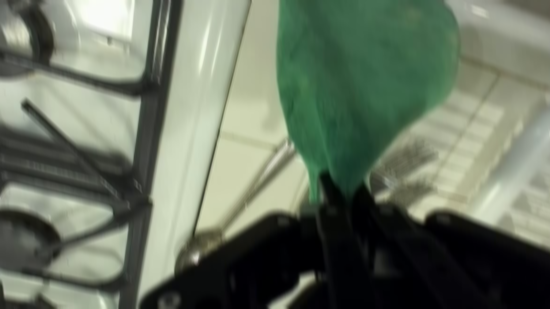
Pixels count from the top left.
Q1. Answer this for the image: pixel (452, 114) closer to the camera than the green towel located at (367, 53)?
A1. no

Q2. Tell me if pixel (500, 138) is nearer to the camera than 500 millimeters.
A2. yes

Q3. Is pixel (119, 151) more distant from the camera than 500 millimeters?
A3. no

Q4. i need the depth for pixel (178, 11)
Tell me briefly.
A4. Estimated at 241 millimeters.

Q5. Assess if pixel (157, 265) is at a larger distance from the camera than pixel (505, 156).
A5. yes

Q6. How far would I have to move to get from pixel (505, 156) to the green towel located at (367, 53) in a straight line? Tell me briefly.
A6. Around 87 millimeters, point to point.

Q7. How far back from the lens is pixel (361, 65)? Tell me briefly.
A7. It's about 170 millimeters away.

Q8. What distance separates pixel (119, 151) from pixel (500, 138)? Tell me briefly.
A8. I'd say 340 millimeters.

